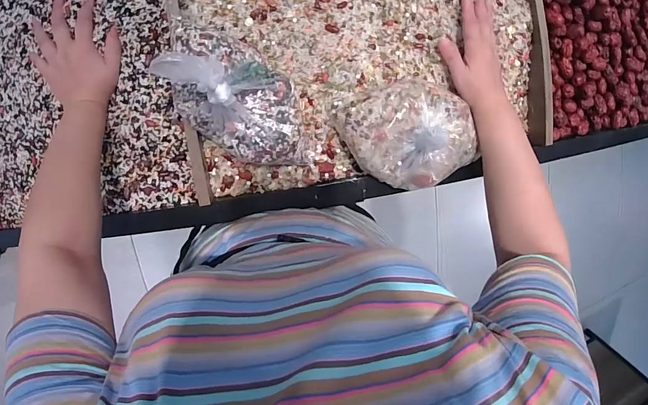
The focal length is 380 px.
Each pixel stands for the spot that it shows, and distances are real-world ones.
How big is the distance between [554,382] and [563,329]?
0.068 meters

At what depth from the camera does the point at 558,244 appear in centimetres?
37.0

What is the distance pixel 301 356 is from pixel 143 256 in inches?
50.71

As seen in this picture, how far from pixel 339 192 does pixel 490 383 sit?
12.55 inches

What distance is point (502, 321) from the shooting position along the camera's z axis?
0.903 feet

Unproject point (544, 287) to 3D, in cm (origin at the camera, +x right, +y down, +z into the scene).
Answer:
(20.5, 8.3, 30.4)

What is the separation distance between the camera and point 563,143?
0.515 m

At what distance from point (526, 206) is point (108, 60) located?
51.8 cm

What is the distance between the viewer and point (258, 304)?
0.835ft

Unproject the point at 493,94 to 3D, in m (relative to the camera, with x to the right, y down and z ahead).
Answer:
(0.209, -0.125, 0.416)

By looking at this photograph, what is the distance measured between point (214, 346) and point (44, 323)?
0.133 meters

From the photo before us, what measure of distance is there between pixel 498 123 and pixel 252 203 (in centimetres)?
32.1

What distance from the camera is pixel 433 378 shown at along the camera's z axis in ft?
0.679

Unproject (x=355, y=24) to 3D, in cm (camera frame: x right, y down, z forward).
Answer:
(4.0, -20.1, 40.0)

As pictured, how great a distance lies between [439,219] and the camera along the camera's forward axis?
1448mm

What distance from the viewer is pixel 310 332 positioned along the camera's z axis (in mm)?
236

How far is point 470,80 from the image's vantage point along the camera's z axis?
420 millimetres

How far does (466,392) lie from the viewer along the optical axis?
0.647 feet
